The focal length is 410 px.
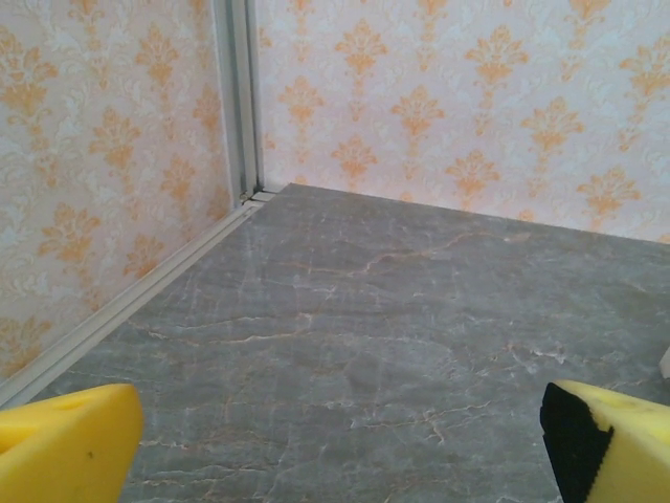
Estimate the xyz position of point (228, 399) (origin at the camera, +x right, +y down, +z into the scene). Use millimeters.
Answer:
(-59, 87, 242)

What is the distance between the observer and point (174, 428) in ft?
0.737

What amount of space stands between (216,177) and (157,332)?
276mm

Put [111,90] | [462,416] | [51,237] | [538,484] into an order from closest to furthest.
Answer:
[538,484], [462,416], [51,237], [111,90]

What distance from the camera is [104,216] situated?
36.4 centimetres

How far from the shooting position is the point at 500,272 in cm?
36.4

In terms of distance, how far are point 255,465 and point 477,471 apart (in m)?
0.113

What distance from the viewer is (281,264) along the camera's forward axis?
369 mm

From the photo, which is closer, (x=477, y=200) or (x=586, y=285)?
(x=586, y=285)

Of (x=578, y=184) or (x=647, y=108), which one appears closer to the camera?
(x=647, y=108)

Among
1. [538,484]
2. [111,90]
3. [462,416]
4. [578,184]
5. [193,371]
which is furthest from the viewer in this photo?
[578,184]

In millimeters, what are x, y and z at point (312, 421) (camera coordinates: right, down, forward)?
(-10, 95, 230)

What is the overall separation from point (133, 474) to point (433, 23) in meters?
0.460

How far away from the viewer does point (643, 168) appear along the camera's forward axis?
41.7cm

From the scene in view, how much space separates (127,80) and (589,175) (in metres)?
0.469

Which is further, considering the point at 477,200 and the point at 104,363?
the point at 477,200

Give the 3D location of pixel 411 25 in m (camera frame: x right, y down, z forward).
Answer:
(0.087, -0.239, 0.431)

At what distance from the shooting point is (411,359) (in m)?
0.272

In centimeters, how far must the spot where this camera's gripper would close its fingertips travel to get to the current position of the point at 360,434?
14.6

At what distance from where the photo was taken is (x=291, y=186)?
528 mm

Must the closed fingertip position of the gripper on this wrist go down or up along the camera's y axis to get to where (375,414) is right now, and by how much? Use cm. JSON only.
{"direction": "down", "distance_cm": 5.8}

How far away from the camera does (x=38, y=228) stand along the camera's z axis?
0.308m

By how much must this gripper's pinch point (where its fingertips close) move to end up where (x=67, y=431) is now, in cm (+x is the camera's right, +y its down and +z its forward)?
(-4.9, -0.2, -1.9)

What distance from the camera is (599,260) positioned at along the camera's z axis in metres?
0.386

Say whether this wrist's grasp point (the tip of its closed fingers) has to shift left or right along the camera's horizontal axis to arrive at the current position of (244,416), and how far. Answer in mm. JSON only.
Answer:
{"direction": "left", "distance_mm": 49}

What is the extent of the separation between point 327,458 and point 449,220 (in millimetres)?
310

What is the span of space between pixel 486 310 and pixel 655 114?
10.81 inches
